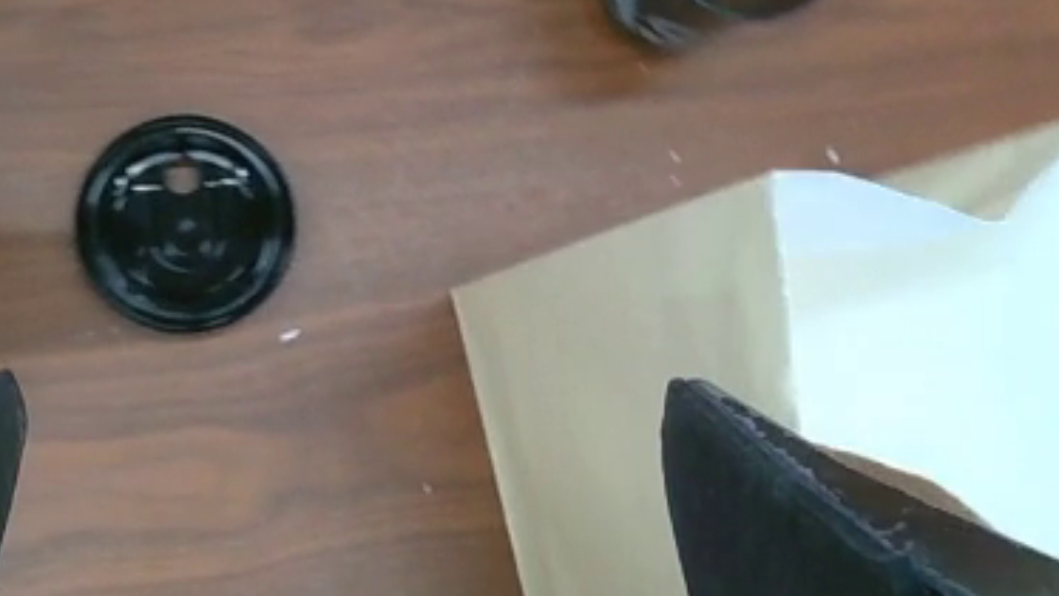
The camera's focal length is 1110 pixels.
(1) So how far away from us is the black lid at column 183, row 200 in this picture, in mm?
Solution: 466 millimeters
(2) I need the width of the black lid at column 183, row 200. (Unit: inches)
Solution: 3 inches
